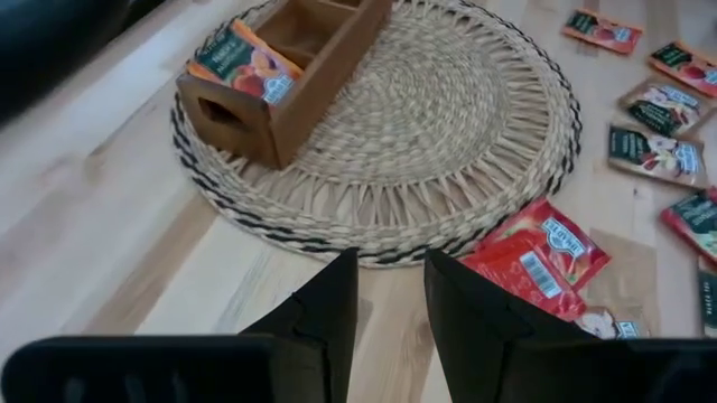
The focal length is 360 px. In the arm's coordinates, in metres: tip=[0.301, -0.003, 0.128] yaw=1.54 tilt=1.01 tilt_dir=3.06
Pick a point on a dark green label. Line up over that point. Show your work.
Dark green label: pixel (629, 141)
Going straight down, the gripper lands at: (362, 373)
Gap right in the picture ≈ 0.234 m
Gap up in the picture ≈ 0.186 m
Picture right, in the arm's axes = (cos(yaw), sin(yaw)) = (cos(1.54), sin(1.54)) = (0.031, 1.000)
Picture up, in the arm's axes = (-sin(yaw), cos(yaw)) = (-1.000, 0.031)
Move = gap right · picture right + gap up · picture up = 0.234 · (0.031, 1.000) + 0.186 · (-1.000, 0.031) = (-0.179, 0.240) m
Goal = tip + move = (0.301, -0.003) + (-0.179, 0.240) = (0.122, 0.237) m
Length of the move = √((-0.179)² + 0.240²) = 0.299 m
Lined up before the move (within 0.02 m)? 0.299 ≥ 0.02, so no
